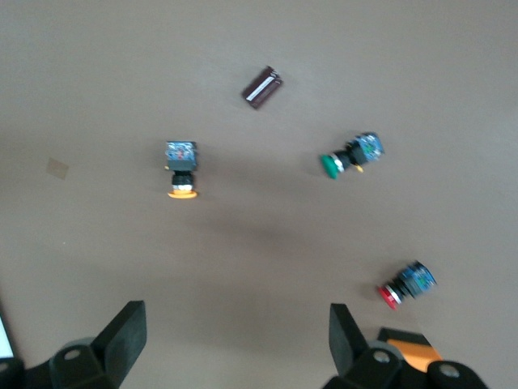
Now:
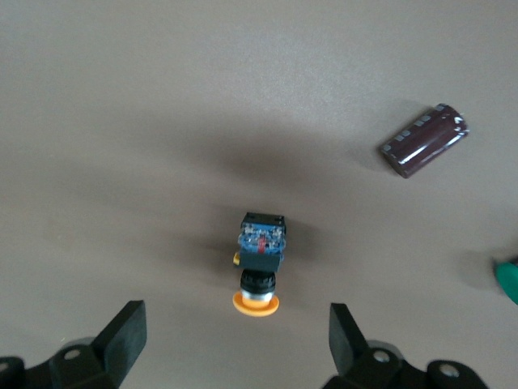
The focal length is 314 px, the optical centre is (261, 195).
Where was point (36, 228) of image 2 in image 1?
[42, 165]
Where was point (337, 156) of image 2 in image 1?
[219, 102]
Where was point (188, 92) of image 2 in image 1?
[130, 72]
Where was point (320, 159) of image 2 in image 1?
[210, 104]
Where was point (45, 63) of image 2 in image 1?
[43, 61]
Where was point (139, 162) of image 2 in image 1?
[105, 116]
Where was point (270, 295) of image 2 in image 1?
[190, 186]
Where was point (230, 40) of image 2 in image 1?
[151, 40]
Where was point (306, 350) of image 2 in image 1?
[221, 229]
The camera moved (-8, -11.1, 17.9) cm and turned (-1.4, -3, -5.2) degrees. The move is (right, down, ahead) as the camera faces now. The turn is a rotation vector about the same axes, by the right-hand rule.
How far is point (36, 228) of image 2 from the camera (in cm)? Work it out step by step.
Same point in image 1: (42, 165)
Lens distortion: small
With the camera's turn undone = (42, 165) rotated by (1.4, 3, 5.2) degrees = (69, 140)
Disparity in y = 140 - 228 = -88 px
Pixels from centre = 140 - 195 = -55 px
Depth = (focal length · move down - pixels from centre · move ahead) / disparity = (314 · (-11.1) - (-55) · 17.9) / (-88) = (-3485.4 - (-984.5)) / (-88) = -2500.9 / (-88) = 28.4 cm
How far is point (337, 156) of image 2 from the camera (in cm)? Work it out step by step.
Same point in image 1: (219, 102)
Lens distortion: small
With the camera's turn undone = (219, 102) rotated by (1.4, 3, 5.2) degrees = (244, 91)
Disparity in x = 244 - 337 = -93 px
Pixels from centre = 244 - 261 = -17 px
Depth = (focal length · move right - pixels from centre · move ahead) / disparity = (314 · (-8) - (-17) · 17.9) / (-93) = (-2512 - (-304.3)) / (-93) = -2207.7 / (-93) = 23.7 cm
